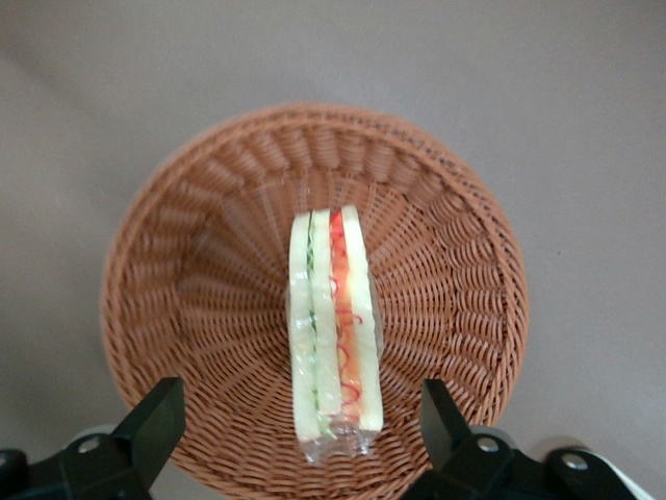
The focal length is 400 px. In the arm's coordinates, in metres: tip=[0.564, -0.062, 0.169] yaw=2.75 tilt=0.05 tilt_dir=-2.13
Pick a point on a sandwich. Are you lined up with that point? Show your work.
Sandwich: at (333, 333)
Where the gripper would land: (312, 333)
Gap right in the picture ≈ 0.011 m
Gap up in the picture ≈ 0.000 m
Picture right, in the arm's axes = (cos(yaw), sin(yaw)) = (cos(2.75), sin(2.75)) = (-0.924, 0.382)
Picture up, in the arm's axes = (-sin(yaw), cos(yaw)) = (-0.382, -0.924)
Move = gap right · picture right + gap up · picture up = 0.011 · (-0.924, 0.382) + 0.000 · (-0.382, -0.924) = (-0.010, 0.004) m
New position = tip + move = (0.564, -0.062) + (-0.010, 0.004) = (0.554, -0.058) m
Distance to move = √((-0.010)² + 0.004²) = 0.011 m
Lined up (within 0.02 m)? 0.011 < 0.02, so yes
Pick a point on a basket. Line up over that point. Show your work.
Basket: at (187, 271)
Where the gripper would land: (312, 333)
Gap right in the picture ≈ -0.102 m
Gap up in the picture ≈ 0.023 m
Picture right, in the arm's axes = (cos(yaw), sin(yaw)) = (cos(2.75), sin(2.75)) = (-0.924, 0.382)
Picture up, in the arm's axes = (-sin(yaw), cos(yaw)) = (-0.382, -0.924)
Move = gap right · picture right + gap up · picture up = -0.102 · (-0.924, 0.382) + 0.023 · (-0.382, -0.924) = (0.085, -0.060) m
New position = tip + move = (0.564, -0.062) + (0.085, -0.060) = (0.649, -0.122) m
Distance to move = √(0.085² + (-0.060)²) = 0.104 m
Already lined up (within 0.02 m)? 0.104 ≥ 0.02, so no
